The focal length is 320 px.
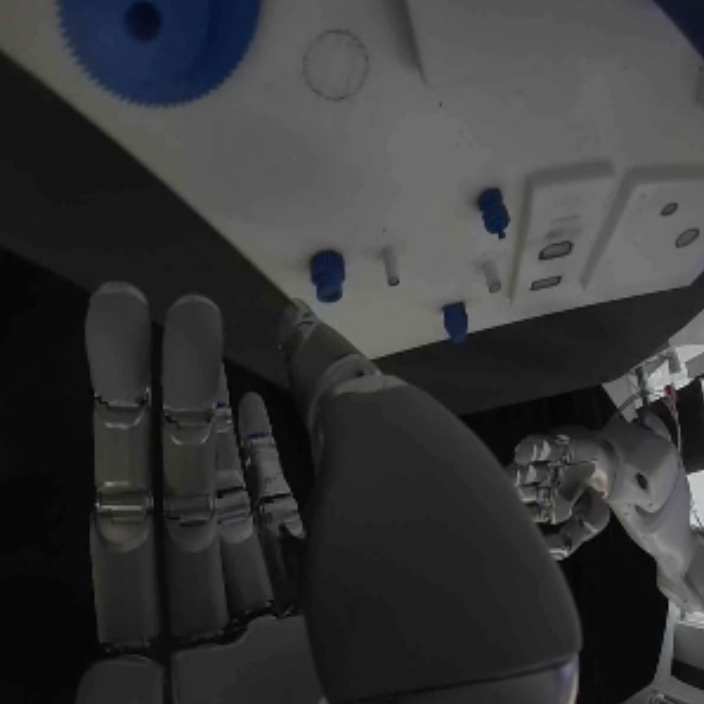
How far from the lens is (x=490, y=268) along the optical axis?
0.219 metres

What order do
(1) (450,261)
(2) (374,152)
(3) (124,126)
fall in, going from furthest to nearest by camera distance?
(1) (450,261) > (2) (374,152) > (3) (124,126)

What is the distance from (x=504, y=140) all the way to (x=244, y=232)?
13.6 centimetres

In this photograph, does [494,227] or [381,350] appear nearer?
[494,227]

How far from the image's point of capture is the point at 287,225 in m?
0.169

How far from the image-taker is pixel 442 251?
205 mm

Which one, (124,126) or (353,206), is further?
(353,206)

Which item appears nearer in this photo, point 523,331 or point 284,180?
point 284,180

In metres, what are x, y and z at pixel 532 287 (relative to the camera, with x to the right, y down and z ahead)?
(0.141, -0.045, 0.230)

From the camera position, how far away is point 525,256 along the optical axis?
0.646 feet

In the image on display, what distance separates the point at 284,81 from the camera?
10.4cm

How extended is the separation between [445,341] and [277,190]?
23.5cm

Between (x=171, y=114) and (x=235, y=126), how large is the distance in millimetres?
26

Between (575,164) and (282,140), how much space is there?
0.483 ft

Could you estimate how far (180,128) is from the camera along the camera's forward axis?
0.358 feet

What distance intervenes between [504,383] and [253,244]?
1.488 ft

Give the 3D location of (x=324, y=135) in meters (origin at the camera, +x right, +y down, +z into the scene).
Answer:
(-0.010, -0.074, 0.128)

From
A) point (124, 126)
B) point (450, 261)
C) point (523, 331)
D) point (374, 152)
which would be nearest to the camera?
point (124, 126)

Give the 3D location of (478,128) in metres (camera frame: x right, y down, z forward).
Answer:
(0.057, -0.082, 0.129)

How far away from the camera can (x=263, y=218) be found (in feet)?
0.532

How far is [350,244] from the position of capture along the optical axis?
190mm

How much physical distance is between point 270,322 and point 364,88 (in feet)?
0.565

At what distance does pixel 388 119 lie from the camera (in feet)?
0.407
